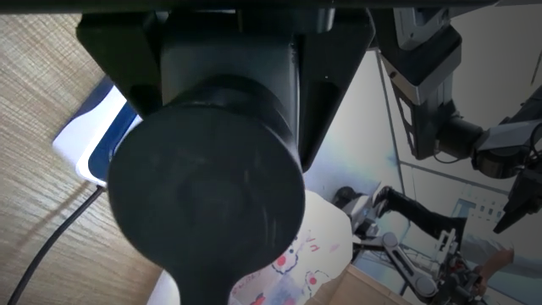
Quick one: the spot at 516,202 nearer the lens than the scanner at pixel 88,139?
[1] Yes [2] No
[2] No
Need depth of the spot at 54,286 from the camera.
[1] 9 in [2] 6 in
[1] 9 in
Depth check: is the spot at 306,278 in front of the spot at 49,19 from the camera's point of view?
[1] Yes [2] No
[2] No
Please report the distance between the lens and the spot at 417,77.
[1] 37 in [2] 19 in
[2] 19 in
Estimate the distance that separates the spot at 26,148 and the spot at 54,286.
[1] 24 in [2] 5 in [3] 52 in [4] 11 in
[2] 5 in
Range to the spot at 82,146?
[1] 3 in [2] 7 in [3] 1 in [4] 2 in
[2] 7 in
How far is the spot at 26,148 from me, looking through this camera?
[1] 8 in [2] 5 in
[1] 8 in
